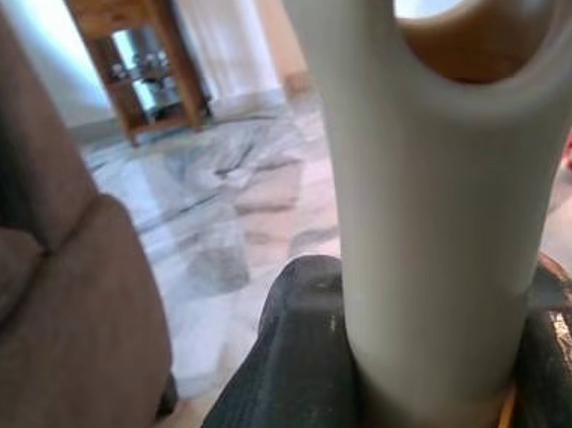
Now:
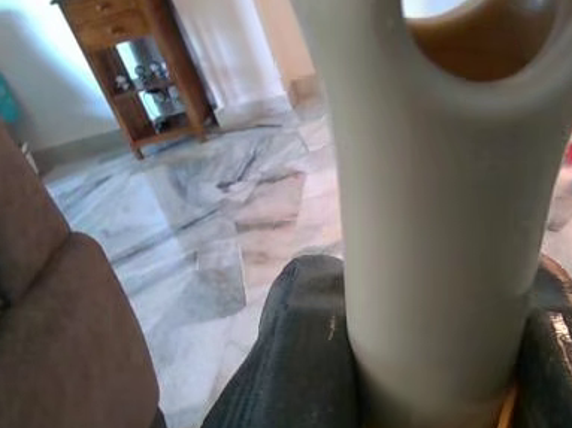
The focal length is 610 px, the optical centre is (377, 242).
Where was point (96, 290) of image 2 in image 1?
[124, 247]
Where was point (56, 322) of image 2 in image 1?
[90, 273]
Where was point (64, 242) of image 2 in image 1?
[95, 202]
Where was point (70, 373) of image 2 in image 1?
[103, 322]
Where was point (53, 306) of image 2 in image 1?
[88, 258]
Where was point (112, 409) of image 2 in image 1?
[137, 361]
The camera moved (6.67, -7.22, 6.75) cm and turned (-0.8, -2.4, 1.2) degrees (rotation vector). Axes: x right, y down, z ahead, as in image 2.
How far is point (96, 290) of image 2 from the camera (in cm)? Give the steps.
In image 1: (124, 247)
Lens distortion: small
Corrected for the turn = (124, 247) rotated by (0.8, 2.4, -1.2) degrees = (154, 243)
Parallax in x = 154 - 96 = 58 px
Pixels from centre = 154 - 377 = -223 px
Depth = (focal length * move right - pixels from centre * move ahead) / parallax = (610 * 6.67 - (-223) * 6.75) / 58 = (4068.7 - (-1505.25)) / 58 = 5573.95 / 58 = 96.1 cm
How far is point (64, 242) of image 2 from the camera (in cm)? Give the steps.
In image 1: (95, 202)
Lens distortion: small
Corrected for the turn = (95, 202) rotated by (0.8, 2.4, -1.2) degrees = (124, 200)
Parallax in x = 124 - 64 = 60 px
Pixels from centre = 124 - 377 = -253 px
Depth = (focal length * move right - pixels from centre * move ahead) / parallax = (610 * 6.67 - (-253) * 6.75) / 60 = (4068.7 - (-1707.75)) / 60 = 5776.45 / 60 = 96.3 cm
